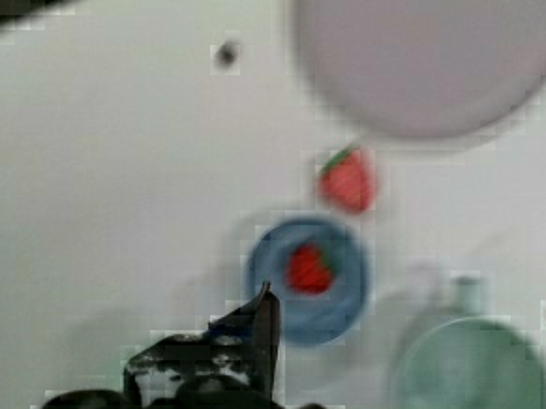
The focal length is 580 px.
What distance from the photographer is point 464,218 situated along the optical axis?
500 millimetres

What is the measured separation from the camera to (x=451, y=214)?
0.501m

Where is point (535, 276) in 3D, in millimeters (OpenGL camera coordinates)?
(231, -64, -501)

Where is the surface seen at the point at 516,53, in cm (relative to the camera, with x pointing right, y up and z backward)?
(21.0, 13.0, -49.1)

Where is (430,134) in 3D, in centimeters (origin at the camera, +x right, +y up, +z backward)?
(13.7, 6.1, -49.7)

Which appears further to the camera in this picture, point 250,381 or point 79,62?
point 79,62

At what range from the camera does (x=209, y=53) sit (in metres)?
0.490

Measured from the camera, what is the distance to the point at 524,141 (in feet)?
1.624

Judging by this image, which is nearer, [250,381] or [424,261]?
[250,381]

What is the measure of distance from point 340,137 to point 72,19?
0.789 feet

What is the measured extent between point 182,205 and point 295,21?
0.606 feet

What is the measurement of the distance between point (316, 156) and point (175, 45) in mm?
150

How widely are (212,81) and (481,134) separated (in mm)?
236

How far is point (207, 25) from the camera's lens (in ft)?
1.594

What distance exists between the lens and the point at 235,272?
0.516m

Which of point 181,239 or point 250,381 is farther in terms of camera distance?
point 181,239

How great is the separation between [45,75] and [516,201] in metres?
0.415

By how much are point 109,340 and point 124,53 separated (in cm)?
25.0

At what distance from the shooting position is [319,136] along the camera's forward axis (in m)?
0.498

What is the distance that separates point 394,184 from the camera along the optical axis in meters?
0.500

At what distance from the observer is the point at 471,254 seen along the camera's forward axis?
50.2cm
